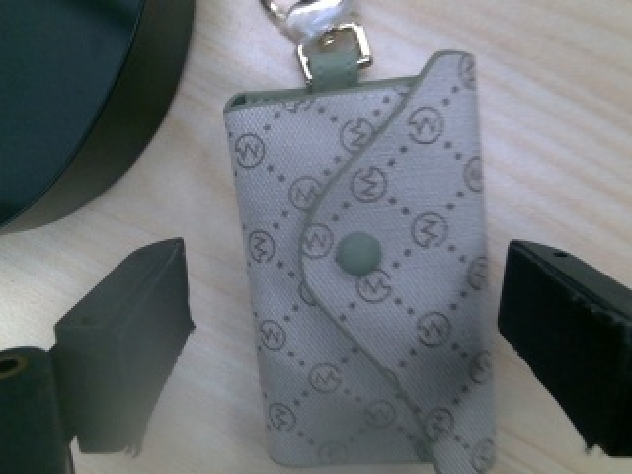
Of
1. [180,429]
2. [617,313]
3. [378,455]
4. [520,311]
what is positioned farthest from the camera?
[180,429]

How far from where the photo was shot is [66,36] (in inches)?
4.74

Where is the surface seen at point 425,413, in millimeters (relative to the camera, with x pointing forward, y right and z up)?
(104, 27, -43)

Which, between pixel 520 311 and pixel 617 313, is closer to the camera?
pixel 617 313

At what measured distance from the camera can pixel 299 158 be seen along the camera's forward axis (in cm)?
10.4

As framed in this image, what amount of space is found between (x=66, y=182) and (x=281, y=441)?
89mm

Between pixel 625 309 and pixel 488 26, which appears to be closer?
pixel 625 309

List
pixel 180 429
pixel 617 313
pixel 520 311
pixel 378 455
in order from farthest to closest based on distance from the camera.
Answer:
pixel 180 429
pixel 378 455
pixel 520 311
pixel 617 313

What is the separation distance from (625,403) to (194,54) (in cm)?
12.6

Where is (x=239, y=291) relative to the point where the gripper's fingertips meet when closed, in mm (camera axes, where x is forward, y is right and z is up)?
(19, -29, -8)

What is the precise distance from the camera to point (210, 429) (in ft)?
0.456

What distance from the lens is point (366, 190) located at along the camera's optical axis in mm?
99

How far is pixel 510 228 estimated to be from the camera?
0.125 metres

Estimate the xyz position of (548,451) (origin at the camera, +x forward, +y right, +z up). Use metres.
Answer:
(0.134, 0.072, -0.067)

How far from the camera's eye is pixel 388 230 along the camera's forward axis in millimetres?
100

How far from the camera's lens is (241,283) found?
0.131 metres

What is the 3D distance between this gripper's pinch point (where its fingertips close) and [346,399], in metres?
0.034

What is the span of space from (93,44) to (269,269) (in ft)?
0.271

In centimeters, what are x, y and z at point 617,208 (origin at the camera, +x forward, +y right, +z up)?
(12.2, 8.5, 0.8)

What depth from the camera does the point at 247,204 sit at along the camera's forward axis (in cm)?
10.9

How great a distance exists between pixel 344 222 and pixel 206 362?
70mm

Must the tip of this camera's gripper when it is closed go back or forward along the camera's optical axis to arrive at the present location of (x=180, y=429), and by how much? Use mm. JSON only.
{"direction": "forward", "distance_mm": 27}

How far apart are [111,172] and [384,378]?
94 mm

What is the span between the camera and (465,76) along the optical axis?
98 mm

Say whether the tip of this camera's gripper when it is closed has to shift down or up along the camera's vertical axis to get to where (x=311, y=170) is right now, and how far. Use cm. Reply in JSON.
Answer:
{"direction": "up", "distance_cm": 2.4}

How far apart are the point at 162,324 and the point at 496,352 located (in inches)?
3.93
